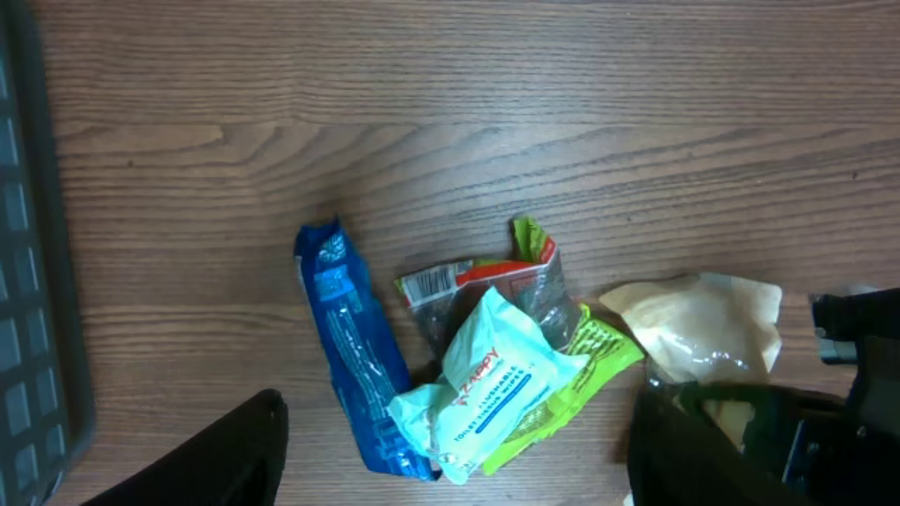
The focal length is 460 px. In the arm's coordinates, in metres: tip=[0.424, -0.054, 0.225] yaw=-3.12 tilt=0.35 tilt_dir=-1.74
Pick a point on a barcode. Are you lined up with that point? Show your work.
Barcode: pixel (429, 283)
Spot straight below the gripper: (428, 269)
Gap right in the image ≈ 0.001 m
Gap up in the image ≈ -0.009 m
Image right, in the arm's axes = (cos(yaw), sin(yaw)) = (cos(-3.12), sin(-3.12)) = (-1.000, -0.022)
Image up, in the arm's axes = (-sin(yaw), cos(yaw)) = (0.022, -1.000)
Move = gap right × image right + gap up × image up = 0.001 × (-1.000, -0.022) + (-0.009) × (0.022, -1.000) = (-0.001, 0.009) m
New position = tip + move = (0.424, -0.054) + (-0.001, 0.009) = (0.423, -0.045) m
Distance to move = √((-0.001)² + 0.009²) = 0.009 m
Lined up (within 0.02 m)? 0.009 < 0.02, so yes
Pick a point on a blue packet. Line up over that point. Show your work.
Blue packet: pixel (370, 373)
Spot straight below the gripper: (428, 269)
Gap right in the image ≈ -0.037 m
Gap up in the image ≈ -0.065 m
Image right, in the arm's axes = (cos(yaw), sin(yaw)) = (cos(-3.12), sin(-3.12)) = (-1.000, -0.022)
Image up, in the arm's axes = (-sin(yaw), cos(yaw)) = (0.022, -1.000)
Move = gap right × image right + gap up × image up = -0.037 × (-1.000, -0.022) + (-0.065) × (0.022, -1.000) = (0.036, 0.066) m
New position = tip + move = (0.424, -0.054) + (0.036, 0.066) = (0.460, 0.012) m
Distance to move = √(0.036² + 0.066²) = 0.075 m
Lined up to begin with (within 0.02 m)? 0.075 ≥ 0.02, so no
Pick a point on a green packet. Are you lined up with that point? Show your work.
Green packet: pixel (598, 342)
Spot straight below the gripper: (428, 269)
Gap right in the image ≈ 0.122 m
Gap up in the image ≈ -0.054 m
Image right, in the arm's axes = (cos(yaw), sin(yaw)) = (cos(-3.12), sin(-3.12)) = (-1.000, -0.022)
Image up, in the arm's axes = (-sin(yaw), cos(yaw)) = (0.022, -1.000)
Move = gap right × image right + gap up × image up = 0.122 × (-1.000, -0.022) + (-0.054) × (0.022, -1.000) = (-0.123, 0.051) m
New position = tip + move = (0.424, -0.054) + (-0.123, 0.051) = (0.301, -0.003) m
Distance to move = √((-0.123)² + 0.051²) = 0.133 m
Lined up (within 0.02 m)? 0.133 ≥ 0.02, so no
